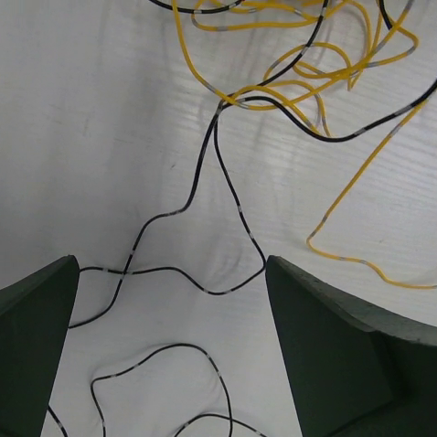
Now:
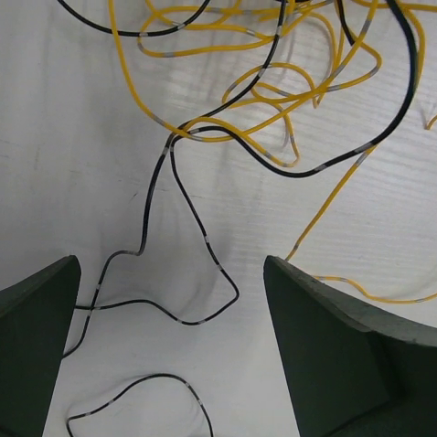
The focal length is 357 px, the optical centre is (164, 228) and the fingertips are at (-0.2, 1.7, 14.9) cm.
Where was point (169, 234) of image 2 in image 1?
[205, 202]
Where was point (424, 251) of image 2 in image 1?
out of view
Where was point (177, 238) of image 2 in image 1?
[211, 207]
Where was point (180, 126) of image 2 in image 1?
[229, 95]
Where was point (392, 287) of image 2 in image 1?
[411, 273]
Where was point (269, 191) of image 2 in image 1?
[300, 166]
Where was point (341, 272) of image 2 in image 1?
[362, 255]
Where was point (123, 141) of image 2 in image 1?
[166, 113]
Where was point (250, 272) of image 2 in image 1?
[279, 243]
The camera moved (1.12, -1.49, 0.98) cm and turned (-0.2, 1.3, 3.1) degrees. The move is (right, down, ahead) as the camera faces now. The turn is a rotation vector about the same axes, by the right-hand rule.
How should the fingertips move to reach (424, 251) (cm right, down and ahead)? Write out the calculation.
In image 1: out of view, so can't triangulate
Estimated depth: about 17.6 cm
Right of the camera: about 13.4 cm
Down from the camera: about 1.1 cm
From the fingertips = (right, down, depth) - fingertips = (13.4, 1.1, 17.6) - (-0.2, 1.7, 14.9) = (13.6, -0.6, 2.7) cm
Would the fingertips close on that exact spot? no
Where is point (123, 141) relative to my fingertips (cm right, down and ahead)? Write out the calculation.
In image 1: (166, 113)
Lens distortion: small
Without the rotation = (166, 113) rotated by (0.2, -1.3, -3.1) degrees = (152, 112)
Parallax in x = 152 - 123 = 29 px
Pixels from centre = 152 - 164 = -12 px
Depth = (focal length * move right - pixels from centre * move ahead) / parallax = (357 * 1.12 - (-12) * 0.98) / 29 = (399.84 - (-11.76)) / 29 = 411.6 / 29 = 14.2 cm
Right of the camera = (x - centre x) * depth / focal length = (123 - 164) * 14.2 / 357 = -1.6 cm
Down from the camera = (y - centre y) * depth / focal length = (141 - 228) * 14.2 / 357 = -3.5 cm
From the fingertips = (right, down, depth) - fingertips = (-1.6, -3.5, 14.2) - (-0.2, 1.7, 14.9) = (-1.4, -5.2, -0.7) cm
Would the fingertips close on that exact spot? no
